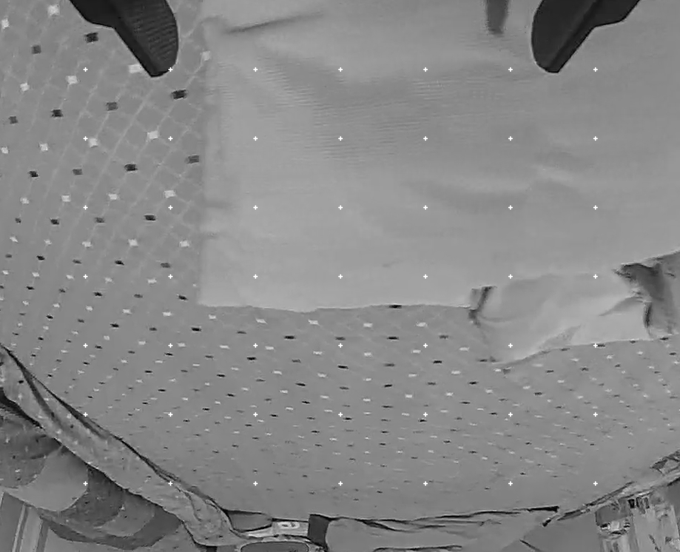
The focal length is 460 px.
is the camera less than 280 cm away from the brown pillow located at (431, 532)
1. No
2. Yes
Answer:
2
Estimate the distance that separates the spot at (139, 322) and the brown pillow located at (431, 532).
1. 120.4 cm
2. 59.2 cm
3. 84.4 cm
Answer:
1
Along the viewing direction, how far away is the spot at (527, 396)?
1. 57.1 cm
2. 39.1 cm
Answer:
1
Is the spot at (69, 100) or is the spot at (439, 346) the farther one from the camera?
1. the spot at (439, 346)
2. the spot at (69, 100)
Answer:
1
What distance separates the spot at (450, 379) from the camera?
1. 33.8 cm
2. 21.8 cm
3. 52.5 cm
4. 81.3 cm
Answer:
3
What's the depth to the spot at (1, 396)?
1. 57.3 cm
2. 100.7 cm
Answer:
1
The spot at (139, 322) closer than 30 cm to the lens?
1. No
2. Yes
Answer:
1
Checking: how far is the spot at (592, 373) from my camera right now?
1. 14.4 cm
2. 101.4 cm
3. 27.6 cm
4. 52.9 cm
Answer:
4
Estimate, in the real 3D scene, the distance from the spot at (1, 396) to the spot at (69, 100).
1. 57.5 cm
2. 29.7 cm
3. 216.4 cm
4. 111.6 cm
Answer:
1
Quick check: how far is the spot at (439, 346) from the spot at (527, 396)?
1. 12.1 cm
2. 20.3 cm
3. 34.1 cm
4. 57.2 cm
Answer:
2
